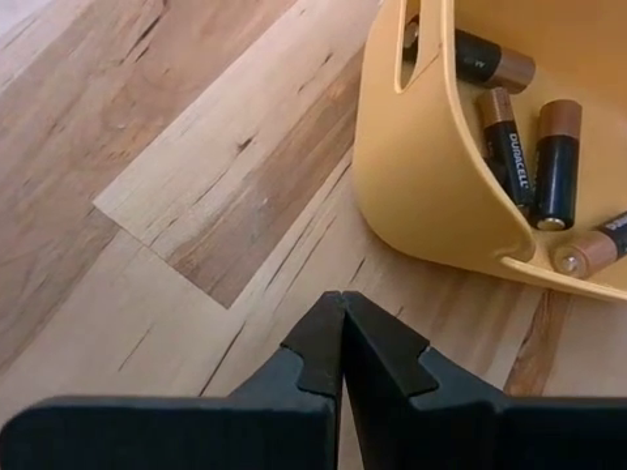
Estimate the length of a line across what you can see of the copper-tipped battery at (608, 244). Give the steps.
Physical span ≈ 1.3 cm
Opposite edges: (599, 226), (617, 260)
Span in the image = √((617 − 599)² + (260 − 226)²) = 38 px
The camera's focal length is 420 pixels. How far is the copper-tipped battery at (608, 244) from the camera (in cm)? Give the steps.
Distance from the camera = focal length × physical span / span in the image = 420 × 1.3 / 38 = 14.4 cm
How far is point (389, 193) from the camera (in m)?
0.103
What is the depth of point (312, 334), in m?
0.078
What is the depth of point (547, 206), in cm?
14.3
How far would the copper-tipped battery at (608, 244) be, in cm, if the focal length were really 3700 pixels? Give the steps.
Distance from the camera = focal length × physical span / span in the image = 3700 × 1.3 / 38 = 126.6 cm
